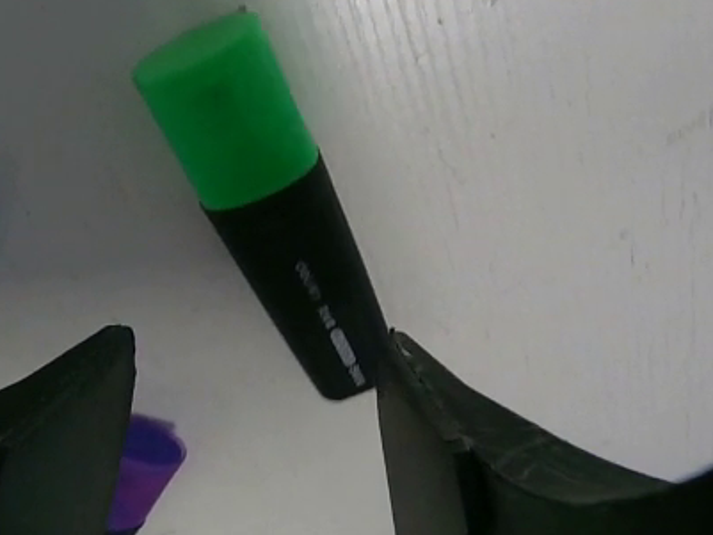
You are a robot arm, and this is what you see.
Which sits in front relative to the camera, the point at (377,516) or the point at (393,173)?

the point at (393,173)

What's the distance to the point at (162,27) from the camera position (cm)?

13.2 centimetres

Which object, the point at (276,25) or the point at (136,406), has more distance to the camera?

the point at (136,406)

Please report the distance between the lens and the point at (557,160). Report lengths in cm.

17.4 centimetres

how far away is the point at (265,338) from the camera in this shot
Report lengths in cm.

18.6 centimetres

